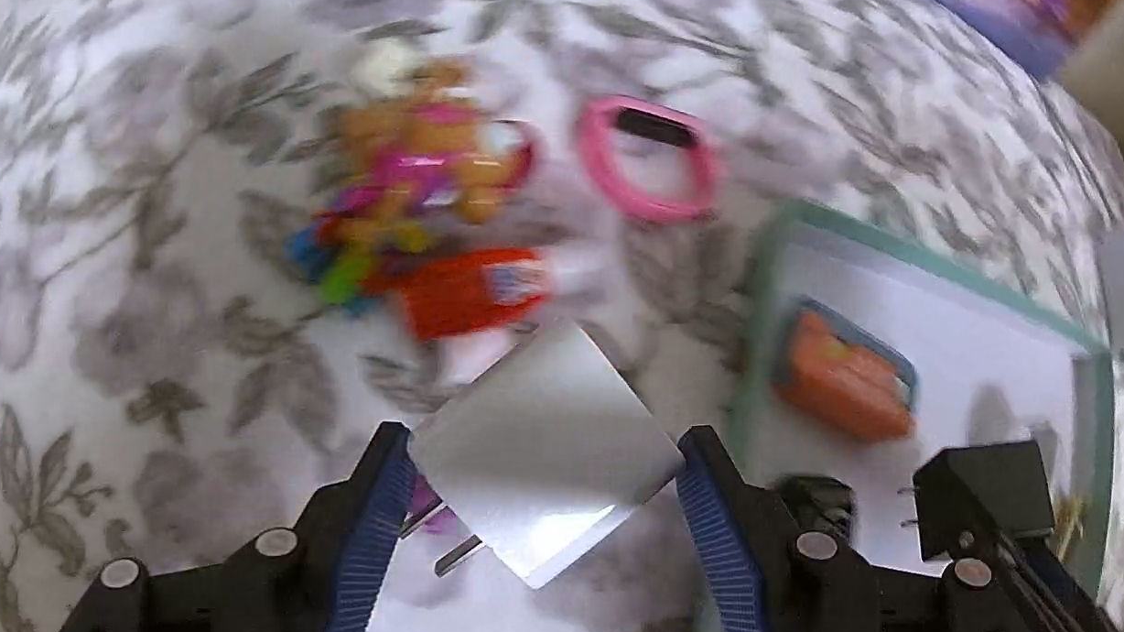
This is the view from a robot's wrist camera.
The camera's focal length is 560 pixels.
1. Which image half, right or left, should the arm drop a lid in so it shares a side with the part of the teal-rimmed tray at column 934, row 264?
right
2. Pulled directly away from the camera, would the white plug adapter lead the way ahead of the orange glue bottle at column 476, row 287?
no
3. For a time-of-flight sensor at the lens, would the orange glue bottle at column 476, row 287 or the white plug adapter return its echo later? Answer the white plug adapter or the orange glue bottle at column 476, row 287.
the orange glue bottle
